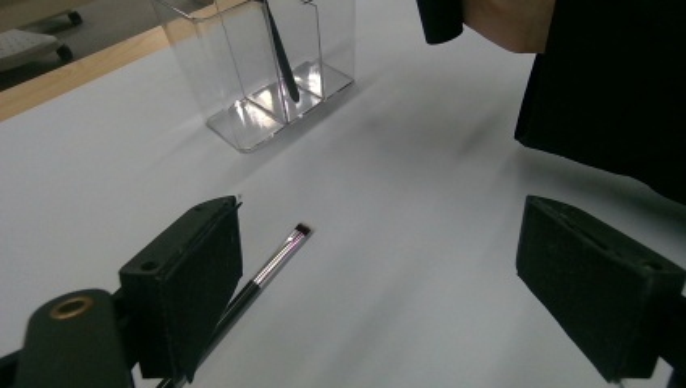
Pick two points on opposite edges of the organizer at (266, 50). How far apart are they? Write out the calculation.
True size ≈ 13.7 cm
Edge pixels: (185, 75), (353, 75)
Size in pixels = 353 − 185 = 168 px
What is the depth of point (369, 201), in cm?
23.5
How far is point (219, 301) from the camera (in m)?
0.083
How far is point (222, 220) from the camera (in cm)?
8.5
